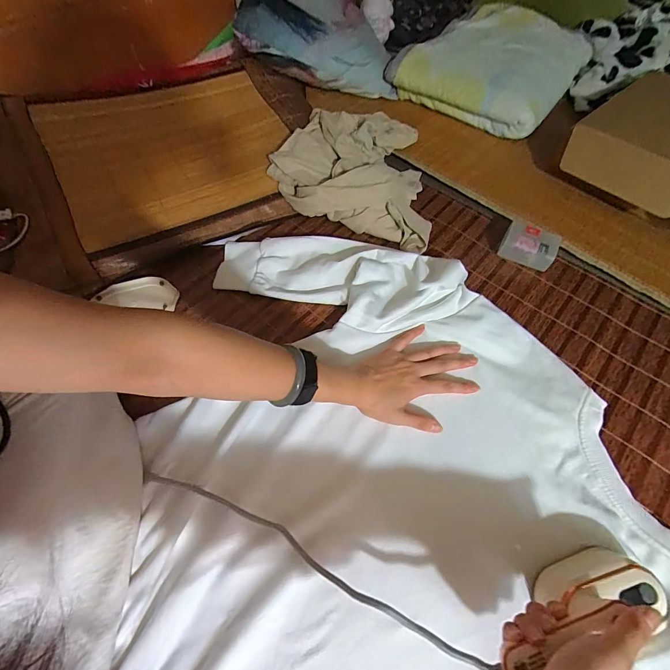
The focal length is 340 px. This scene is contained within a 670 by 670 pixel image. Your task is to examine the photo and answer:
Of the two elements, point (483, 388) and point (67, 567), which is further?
point (483, 388)

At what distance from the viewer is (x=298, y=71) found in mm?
728

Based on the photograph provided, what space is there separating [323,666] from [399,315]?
41.4 centimetres

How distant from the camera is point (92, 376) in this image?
0.787ft

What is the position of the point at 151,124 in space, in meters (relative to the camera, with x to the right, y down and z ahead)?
(-0.348, -0.400, 0.650)

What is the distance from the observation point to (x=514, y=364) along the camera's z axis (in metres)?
0.49

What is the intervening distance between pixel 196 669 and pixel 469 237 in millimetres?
686

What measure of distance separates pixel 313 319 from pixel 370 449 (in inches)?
8.40

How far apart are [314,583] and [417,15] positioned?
1.28 meters

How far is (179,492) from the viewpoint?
392 mm

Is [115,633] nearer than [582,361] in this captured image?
Yes

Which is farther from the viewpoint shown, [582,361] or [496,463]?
[582,361]

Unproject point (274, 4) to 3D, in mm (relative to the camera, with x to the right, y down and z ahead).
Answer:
(-113, -620, 643)

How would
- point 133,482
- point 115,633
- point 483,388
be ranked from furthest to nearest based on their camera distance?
point 483,388, point 133,482, point 115,633

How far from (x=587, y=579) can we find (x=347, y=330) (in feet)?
1.24

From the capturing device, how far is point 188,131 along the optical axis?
0.65 metres

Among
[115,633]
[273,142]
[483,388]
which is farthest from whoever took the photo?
[273,142]

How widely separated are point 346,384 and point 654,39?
1.08 m

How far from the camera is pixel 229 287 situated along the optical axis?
1.826 ft

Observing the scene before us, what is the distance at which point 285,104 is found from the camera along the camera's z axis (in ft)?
2.42

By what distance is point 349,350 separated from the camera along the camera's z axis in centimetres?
50.4

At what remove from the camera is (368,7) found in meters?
0.80

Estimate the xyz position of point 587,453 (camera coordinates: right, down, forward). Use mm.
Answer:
(318, 149, 431)
